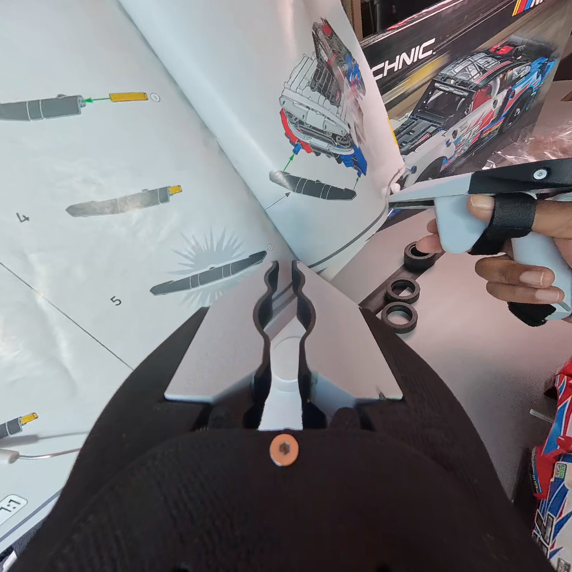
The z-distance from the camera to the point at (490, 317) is 28.6 centimetres.
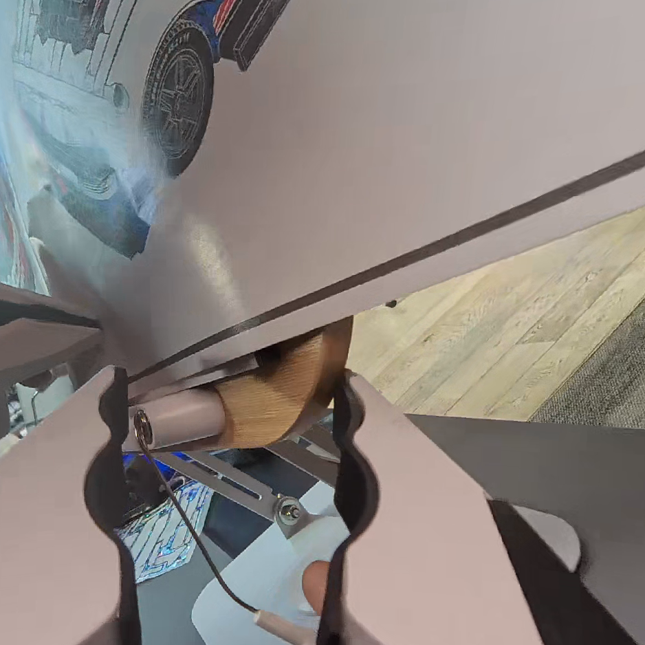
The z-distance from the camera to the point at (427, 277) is 10.4 centimetres.
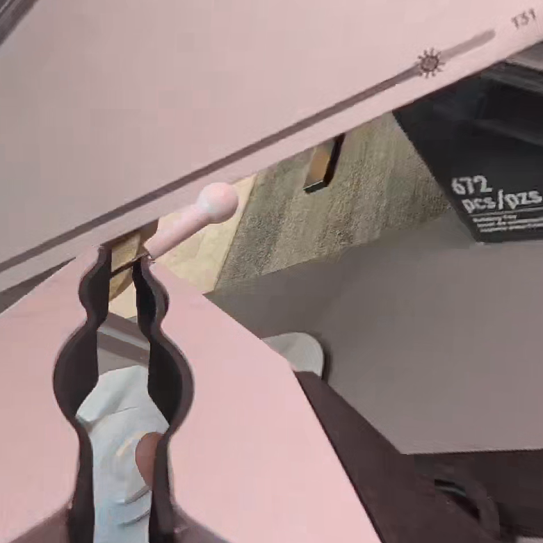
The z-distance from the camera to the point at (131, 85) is 13.7 centimetres.
